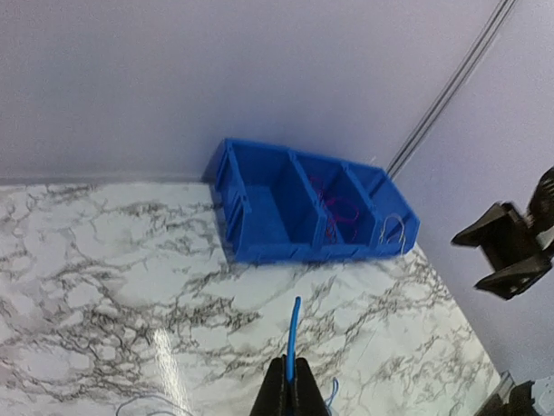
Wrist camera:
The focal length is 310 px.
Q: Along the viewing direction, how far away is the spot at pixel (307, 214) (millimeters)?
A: 579 millimeters from the camera.
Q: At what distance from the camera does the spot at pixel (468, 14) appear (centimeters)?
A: Estimated at 56.9 centimeters.
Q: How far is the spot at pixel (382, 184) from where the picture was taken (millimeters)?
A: Roughly 808 millimeters.
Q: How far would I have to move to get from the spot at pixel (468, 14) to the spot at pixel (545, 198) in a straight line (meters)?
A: Roughly 0.635 meters in a straight line.
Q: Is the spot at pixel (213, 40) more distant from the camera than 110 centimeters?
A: Nope
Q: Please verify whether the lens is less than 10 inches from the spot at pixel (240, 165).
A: Nope
